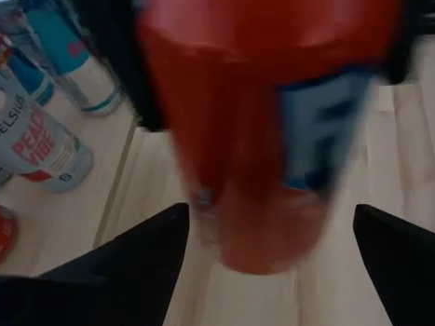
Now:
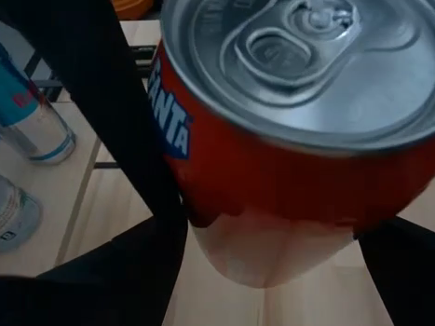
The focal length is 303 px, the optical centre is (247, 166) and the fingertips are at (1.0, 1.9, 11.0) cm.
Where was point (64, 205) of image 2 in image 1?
[112, 154]
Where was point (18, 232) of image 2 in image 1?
[73, 175]
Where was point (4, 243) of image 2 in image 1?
[62, 184]
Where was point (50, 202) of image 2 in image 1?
[100, 151]
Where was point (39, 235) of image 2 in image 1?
[91, 180]
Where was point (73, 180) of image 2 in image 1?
[119, 132]
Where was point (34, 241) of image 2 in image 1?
[87, 186]
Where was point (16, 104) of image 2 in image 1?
[70, 54]
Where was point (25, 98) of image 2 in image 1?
[78, 48]
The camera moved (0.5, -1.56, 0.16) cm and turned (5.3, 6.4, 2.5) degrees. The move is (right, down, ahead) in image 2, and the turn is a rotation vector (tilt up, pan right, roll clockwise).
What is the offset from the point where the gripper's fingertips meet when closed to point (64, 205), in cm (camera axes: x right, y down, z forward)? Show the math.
Match in image 1: (112, 154)
Lens distortion: small
With the camera's turn undone = (112, 154) rotated by (-5.3, -6.4, -2.5) degrees = (69, 189)
Parallax in y = 189 − 205 = -16 px
Pixels from centre = 189 − 166 = 23 px
Depth = (focal length × move down − pixels from centre × move ahead) / parallax = (303 × (-1.56) − 23 × 0.16) / (-16) = (-472.68 − 3.68) / (-16) = -476.36 / (-16) = 29.8 cm
Right of the camera ≈ -18.2 cm
Down from the camera ≈ 3.8 cm
From the fingertips = (right, down, depth) − fingertips = (-18.2, 3.8, 29.8) − (1.0, 1.9, 11.0) = (-19.2, 1.9, 18.8) cm
Would closing now pinch that exact spot? no
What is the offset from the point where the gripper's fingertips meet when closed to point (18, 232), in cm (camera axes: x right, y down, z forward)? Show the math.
Match in image 1: (73, 175)
Lens distortion: small
With the camera's turn undone = (73, 175) rotated by (-5.3, -6.4, -2.5) degrees = (24, 214)
Parallax in y = 214 − 232 = -18 px
Pixels from centre = 214 − 166 = 48 px
Depth = (focal length × move down − pixels from centre × move ahead) / parallax = (303 × (-1.56) − 48 × 0.16) / (-18) = (-472.68 − 7.68) / (-18) = -480.36 / (-18) = 26.7 cm
Right of the camera ≈ -20.5 cm
Down from the camera ≈ 5.9 cm
From the fingertips = (right, down, depth) − fingertips = (-20.5, 5.9, 26.7) − (1.0, 1.9, 11.0) = (-21.5, 4.0, 15.7) cm
Would closing now pinch that exact spot? no
